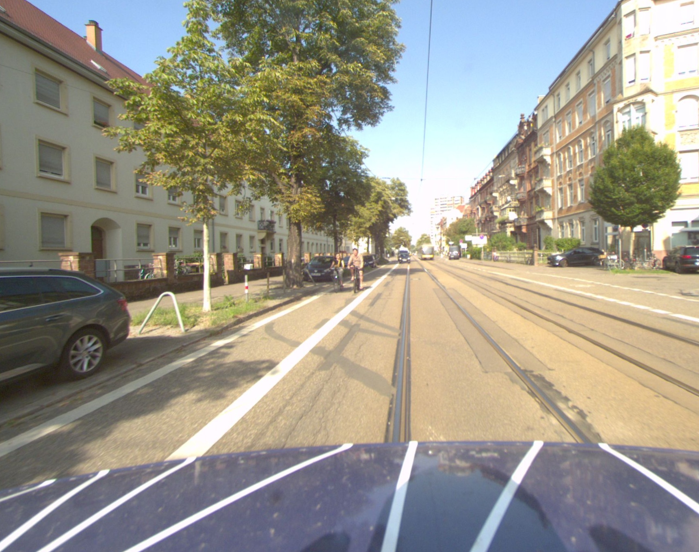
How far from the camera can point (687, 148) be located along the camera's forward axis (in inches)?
862

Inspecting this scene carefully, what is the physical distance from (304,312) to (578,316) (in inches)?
290

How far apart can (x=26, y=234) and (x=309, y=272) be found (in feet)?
36.9

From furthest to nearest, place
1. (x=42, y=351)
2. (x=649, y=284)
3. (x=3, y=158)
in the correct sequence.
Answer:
(x=3, y=158)
(x=649, y=284)
(x=42, y=351)

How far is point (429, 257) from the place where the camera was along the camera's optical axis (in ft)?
231

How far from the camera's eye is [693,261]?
1752 cm

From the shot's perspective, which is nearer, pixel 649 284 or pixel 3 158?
pixel 649 284

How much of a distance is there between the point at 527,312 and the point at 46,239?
19.4 m

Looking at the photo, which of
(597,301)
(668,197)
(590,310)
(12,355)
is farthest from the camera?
(668,197)

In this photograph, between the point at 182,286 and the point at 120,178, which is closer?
the point at 182,286

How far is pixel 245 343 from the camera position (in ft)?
25.4

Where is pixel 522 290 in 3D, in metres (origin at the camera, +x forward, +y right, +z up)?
(13.95, 7.04, -0.60)

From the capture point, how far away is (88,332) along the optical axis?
5659mm

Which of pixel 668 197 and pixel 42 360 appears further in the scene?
pixel 668 197

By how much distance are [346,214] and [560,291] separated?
15.9 meters

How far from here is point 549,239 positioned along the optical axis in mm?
38809

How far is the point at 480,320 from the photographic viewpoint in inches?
328

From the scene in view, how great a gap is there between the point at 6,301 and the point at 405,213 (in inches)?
2076

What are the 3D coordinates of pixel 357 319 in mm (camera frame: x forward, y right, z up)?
(9444, 311, -1069)

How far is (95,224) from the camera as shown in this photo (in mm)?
20648

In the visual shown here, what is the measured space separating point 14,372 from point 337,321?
563cm

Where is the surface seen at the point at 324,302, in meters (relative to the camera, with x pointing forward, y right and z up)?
(13.31, -0.70, -0.89)

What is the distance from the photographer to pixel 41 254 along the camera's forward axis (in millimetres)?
17646
